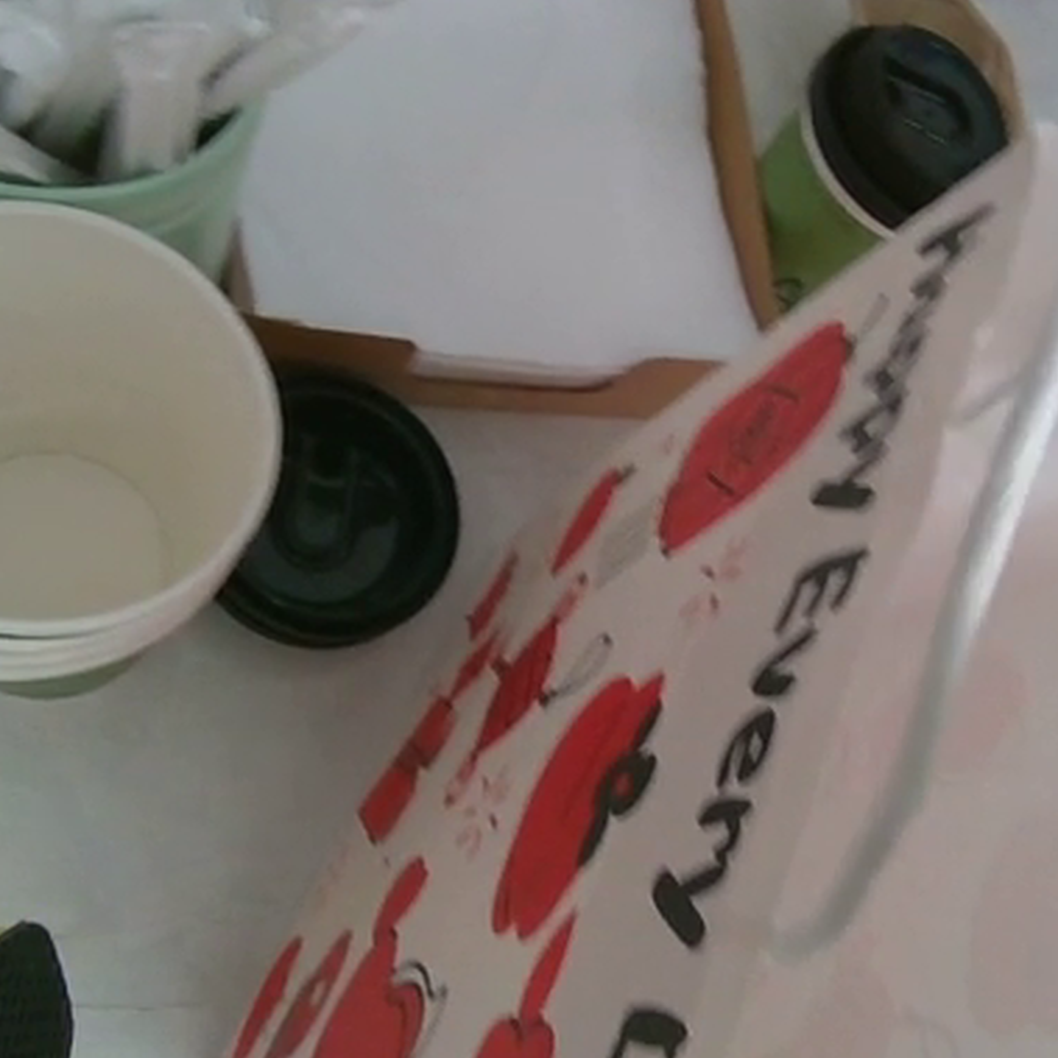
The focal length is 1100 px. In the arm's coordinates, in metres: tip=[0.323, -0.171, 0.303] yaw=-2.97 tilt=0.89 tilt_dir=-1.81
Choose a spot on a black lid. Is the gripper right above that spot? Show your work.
Black lid: pixel (353, 551)
Going straight down, the gripper lands at: (194, 974)
Offset right in the image ≈ 0.035 m
Offset up in the image ≈ 0.135 m
Image right, in the arm's axes = (cos(yaw), sin(yaw)) = (cos(-2.97), sin(-2.97)) = (-0.985, -0.171)
Image up, in the arm's axes = (-sin(yaw), cos(yaw)) = (0.171, -0.985)
Move = offset right * image right + offset up * image up = 0.035 * (-0.985, -0.171) + 0.135 * (0.171, -0.985) = (-0.011, -0.139) m
Goal = tip + move = (0.323, -0.171) + (-0.011, -0.139) = (0.312, -0.310) m
Distance to move = sqrt((-0.011)^2 + (-0.139)^2) = 0.139 m
Lined up (within 0.02 m)? 0.139 >= 0.02, so no
